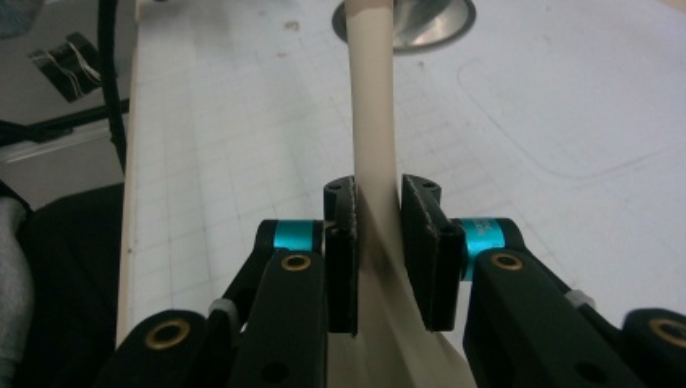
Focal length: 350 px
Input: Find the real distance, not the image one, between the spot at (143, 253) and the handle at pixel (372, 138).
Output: Roughly 8 inches
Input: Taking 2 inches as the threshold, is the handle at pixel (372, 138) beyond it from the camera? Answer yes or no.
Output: Yes
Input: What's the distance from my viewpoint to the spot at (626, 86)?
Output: Roughly 11 inches
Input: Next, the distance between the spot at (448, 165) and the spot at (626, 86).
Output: Roughly 6 inches
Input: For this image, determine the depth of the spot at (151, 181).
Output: Roughly 10 inches
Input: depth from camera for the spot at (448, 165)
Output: Roughly 10 inches
